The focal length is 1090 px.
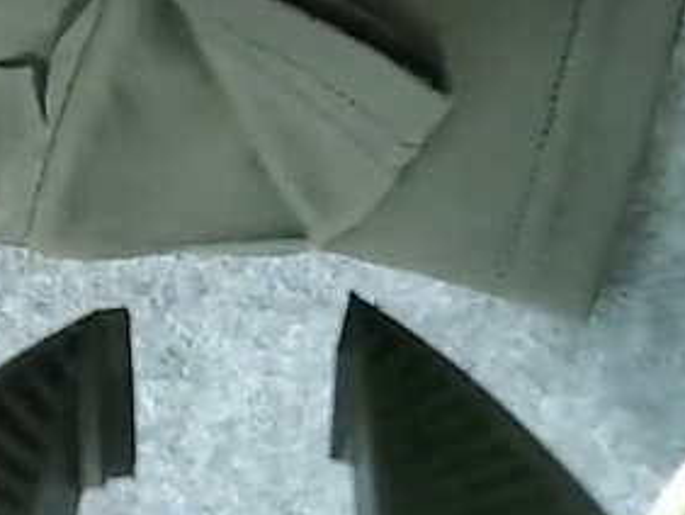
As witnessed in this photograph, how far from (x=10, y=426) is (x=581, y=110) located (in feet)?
0.465

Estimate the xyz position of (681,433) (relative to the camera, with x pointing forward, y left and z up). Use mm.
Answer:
(233, -66, -34)

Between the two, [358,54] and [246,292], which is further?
[246,292]

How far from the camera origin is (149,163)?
0.740 ft

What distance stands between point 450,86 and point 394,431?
117 mm

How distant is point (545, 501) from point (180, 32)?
0.138m

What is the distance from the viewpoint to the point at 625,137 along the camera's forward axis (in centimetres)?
21.8

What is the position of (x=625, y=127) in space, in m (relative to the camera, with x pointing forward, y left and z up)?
(0.218, -0.054, 0.025)

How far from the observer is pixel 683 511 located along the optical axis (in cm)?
23.5

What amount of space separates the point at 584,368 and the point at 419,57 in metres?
0.072

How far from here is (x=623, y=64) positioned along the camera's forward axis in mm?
214

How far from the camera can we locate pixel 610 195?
0.222m

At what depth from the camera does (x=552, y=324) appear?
0.232 meters

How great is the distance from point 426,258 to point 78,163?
7.5 cm

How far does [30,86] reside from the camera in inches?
8.66

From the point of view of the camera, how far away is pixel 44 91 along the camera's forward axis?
221mm

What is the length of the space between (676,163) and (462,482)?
13.2cm

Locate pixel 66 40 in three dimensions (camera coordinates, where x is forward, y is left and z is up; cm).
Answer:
(21.8, 5.6, 4.5)

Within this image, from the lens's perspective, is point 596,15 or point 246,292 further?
point 246,292

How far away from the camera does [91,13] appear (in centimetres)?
21.6
